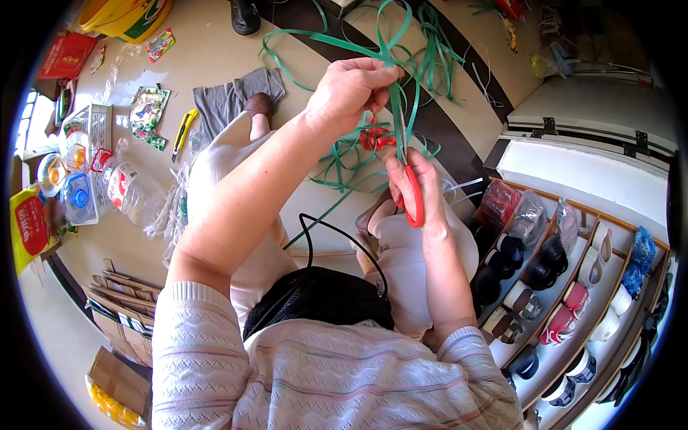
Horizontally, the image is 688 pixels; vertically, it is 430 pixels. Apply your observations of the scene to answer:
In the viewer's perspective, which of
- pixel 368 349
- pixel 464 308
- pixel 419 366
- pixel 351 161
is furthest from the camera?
pixel 351 161

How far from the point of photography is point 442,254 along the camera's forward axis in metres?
0.290

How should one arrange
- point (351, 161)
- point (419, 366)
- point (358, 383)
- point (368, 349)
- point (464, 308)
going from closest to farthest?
1. point (358, 383)
2. point (419, 366)
3. point (368, 349)
4. point (464, 308)
5. point (351, 161)

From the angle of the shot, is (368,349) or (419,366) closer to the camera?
(419,366)

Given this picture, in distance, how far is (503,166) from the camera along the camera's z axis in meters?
0.735

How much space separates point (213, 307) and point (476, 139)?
39.67 inches

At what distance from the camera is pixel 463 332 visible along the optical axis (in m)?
0.258

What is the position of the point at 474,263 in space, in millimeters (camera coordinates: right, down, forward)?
(236, 105, 355)

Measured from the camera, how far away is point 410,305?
37.4 centimetres

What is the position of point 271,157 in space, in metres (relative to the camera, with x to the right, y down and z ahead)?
(-0.071, -0.047, 0.193)

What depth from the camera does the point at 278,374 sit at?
0.445 feet

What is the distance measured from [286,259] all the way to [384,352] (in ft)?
0.781

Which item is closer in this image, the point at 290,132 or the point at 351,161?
the point at 290,132

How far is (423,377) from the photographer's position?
176mm

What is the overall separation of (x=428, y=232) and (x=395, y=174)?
95 millimetres

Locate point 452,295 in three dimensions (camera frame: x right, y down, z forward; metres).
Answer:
(0.161, 0.135, 0.294)

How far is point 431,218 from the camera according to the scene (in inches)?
10.70

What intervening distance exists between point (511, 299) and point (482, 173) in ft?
1.946

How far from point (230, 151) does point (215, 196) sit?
0.094 metres

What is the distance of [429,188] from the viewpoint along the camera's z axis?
265 millimetres

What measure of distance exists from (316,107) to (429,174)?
16.4cm

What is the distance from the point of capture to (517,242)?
25.03 inches

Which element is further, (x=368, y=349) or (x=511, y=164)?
(x=511, y=164)
